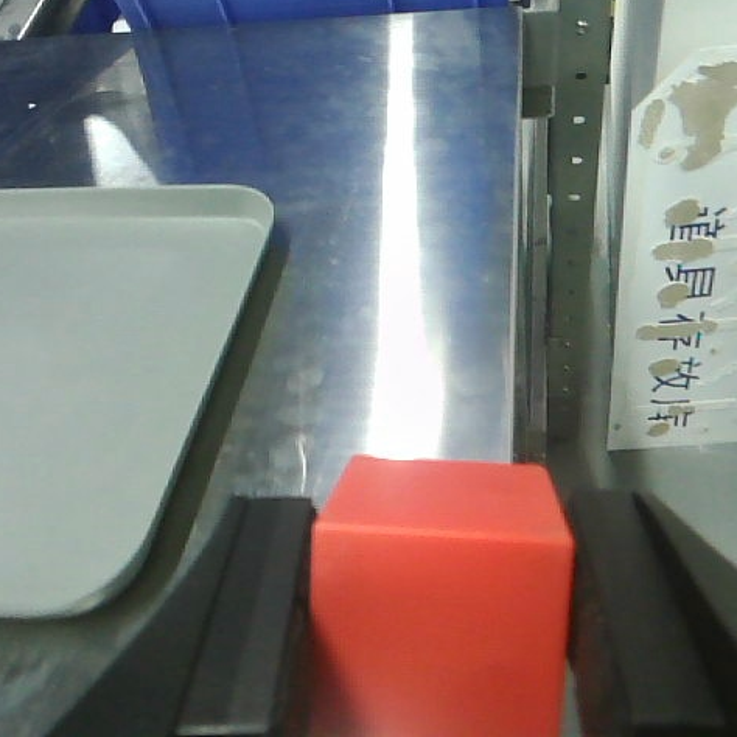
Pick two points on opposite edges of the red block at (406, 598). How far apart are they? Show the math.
Actual size ≈ 3.2 cm
Endpoints: (310, 595), (571, 604)
Size in the image = √((571 - 310)² + (604 - 595)²) = 261 px
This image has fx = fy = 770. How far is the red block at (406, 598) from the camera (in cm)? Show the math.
Depth = focal length × actual size / size in the image = 770 × 3.2 / 261 = 9.4 cm
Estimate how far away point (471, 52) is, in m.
0.523
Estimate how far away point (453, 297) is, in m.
0.354
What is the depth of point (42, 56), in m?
0.610
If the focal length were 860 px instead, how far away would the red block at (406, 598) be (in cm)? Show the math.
Depth = focal length × actual size / size in the image = 860 × 3.2 / 261 = 10.5 cm
